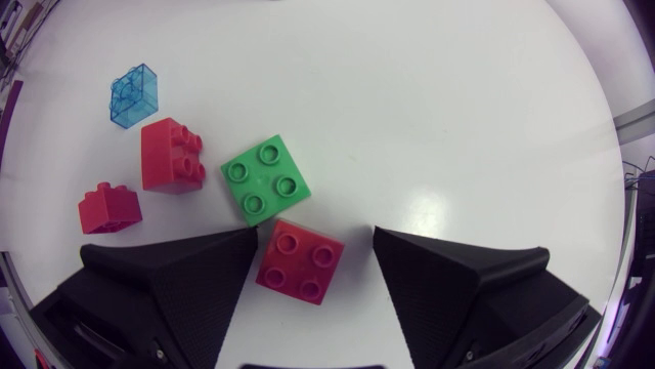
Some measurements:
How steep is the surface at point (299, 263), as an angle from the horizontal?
approx. 1°
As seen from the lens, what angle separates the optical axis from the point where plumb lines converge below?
approx. 8°
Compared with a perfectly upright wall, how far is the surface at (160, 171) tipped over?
approx. 88°
